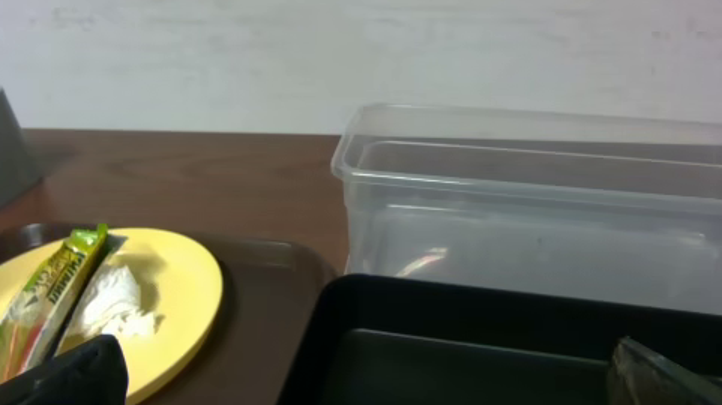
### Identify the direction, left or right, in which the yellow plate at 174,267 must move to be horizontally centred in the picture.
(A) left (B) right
(B)

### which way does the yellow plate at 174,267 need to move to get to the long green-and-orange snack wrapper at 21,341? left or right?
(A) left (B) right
(A)

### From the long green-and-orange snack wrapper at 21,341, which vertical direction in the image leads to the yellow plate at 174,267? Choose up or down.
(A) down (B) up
(B)

